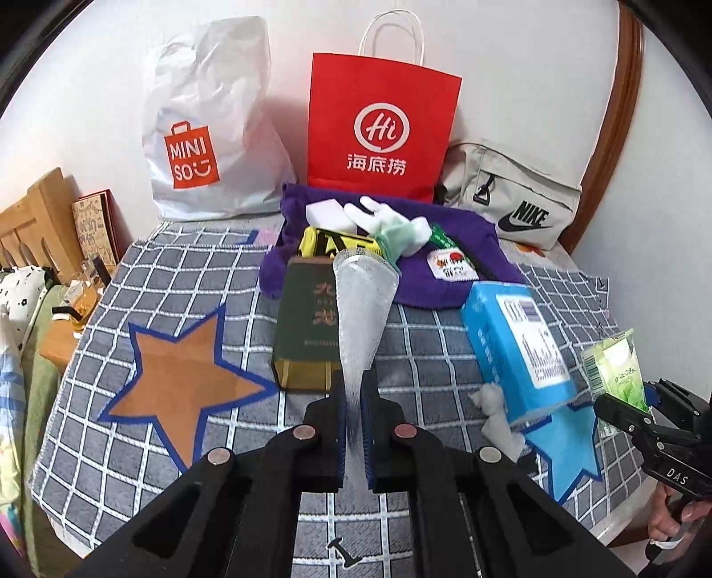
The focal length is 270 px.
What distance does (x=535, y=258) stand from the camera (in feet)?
1.517

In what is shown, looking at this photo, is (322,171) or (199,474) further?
(322,171)

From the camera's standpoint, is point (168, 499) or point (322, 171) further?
point (322, 171)

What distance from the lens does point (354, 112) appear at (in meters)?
0.332

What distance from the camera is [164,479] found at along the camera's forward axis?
0.519ft

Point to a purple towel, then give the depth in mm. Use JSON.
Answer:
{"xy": [427, 289], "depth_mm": 300}

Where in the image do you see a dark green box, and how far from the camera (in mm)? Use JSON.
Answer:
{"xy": [307, 329], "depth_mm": 211}

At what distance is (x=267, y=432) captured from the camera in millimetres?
208

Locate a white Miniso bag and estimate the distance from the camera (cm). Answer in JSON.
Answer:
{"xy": [209, 129], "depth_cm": 25.9}

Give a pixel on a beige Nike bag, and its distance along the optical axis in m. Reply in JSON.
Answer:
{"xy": [516, 196], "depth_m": 0.411}

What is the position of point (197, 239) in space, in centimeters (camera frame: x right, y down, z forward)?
(-23.1, -10.4, 35.5)

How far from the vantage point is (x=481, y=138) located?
0.375 meters

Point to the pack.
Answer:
(616,369)

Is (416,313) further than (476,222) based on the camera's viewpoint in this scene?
No

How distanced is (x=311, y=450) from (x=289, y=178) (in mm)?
439

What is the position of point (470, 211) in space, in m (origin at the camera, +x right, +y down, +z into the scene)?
(0.217, -0.179, 0.444)

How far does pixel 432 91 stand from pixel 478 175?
183 mm

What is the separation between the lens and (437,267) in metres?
0.366

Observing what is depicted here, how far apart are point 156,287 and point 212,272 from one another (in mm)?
84

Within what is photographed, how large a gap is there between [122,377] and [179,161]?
0.295 m

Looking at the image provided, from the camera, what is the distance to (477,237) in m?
0.418

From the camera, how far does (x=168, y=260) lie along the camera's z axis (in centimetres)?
32.0

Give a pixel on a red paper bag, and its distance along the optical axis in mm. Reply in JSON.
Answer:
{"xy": [383, 125], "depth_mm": 347}
